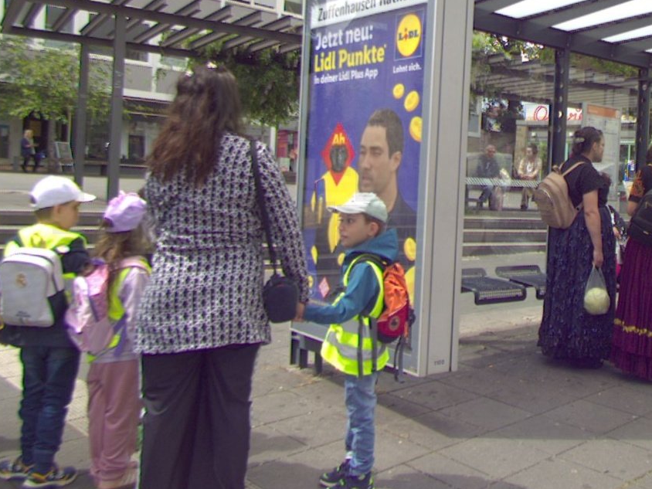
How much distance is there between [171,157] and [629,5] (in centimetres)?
423

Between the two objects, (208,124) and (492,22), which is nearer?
(208,124)

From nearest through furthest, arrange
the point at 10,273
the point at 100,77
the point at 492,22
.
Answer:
the point at 10,273, the point at 492,22, the point at 100,77

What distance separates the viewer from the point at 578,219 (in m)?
4.92

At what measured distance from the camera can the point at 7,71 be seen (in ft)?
99.2

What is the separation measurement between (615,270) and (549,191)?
0.67 m

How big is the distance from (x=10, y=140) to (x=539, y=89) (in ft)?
78.0

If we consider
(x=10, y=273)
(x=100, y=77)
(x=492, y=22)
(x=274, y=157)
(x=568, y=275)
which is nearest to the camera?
(x=274, y=157)

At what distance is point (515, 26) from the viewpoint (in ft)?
18.6

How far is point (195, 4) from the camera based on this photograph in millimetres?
10314

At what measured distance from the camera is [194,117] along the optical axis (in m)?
2.72

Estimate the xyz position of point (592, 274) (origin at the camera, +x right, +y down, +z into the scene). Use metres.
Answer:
(1.73, 0.20, 4.82)

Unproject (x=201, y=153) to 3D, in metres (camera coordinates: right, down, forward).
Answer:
(-0.41, -0.30, 2.72)

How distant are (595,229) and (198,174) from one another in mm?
3020

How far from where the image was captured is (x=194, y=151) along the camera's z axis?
2730mm

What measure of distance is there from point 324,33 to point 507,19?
5.80 ft

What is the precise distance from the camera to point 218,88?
8.89 feet

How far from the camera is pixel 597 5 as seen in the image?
5.10m

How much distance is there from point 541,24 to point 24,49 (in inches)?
951

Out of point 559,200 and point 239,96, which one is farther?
point 559,200

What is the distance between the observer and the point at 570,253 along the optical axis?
4.90m

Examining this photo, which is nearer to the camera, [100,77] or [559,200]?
[559,200]

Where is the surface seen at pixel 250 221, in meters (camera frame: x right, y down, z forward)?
(-0.26, -0.08, 2.82)
